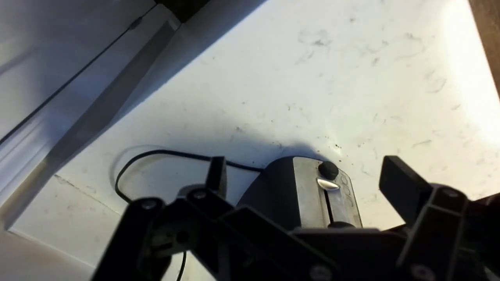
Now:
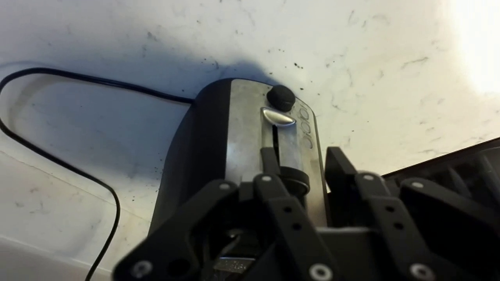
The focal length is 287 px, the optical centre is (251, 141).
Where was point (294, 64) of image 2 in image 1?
[335, 145]
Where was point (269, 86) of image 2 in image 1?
[319, 161]
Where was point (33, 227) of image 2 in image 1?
hidden
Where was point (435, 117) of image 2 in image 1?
[442, 179]
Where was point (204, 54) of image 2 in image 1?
[272, 139]
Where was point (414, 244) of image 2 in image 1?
on the gripper
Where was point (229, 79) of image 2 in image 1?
[291, 157]
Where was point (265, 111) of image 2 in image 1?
[318, 180]
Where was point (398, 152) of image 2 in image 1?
hidden
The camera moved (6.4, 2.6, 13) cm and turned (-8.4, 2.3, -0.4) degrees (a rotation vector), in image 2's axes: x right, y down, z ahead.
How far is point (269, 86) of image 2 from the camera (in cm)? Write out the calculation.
Match in image 1: (319, 161)
Lens distortion: small
Without the rotation = (319, 161) rotated by (8.4, -2.3, 0.4) degrees = (307, 119)
Shift in x = 307 - 269 = 38 px
Pixels from centre = 307 - 251 = 56 px
Depth = (focal length × move right - pixels from centre × move ahead) / shift = (287 × 6.4 - 56 × 13) / 38 = (1836.8 - 728) / 38 = 1108.8 / 38 = 29.2 cm
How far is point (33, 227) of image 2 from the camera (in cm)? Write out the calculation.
Match in image 1: hidden, so can't triangulate
Depth by eye ≈ 42.3 cm
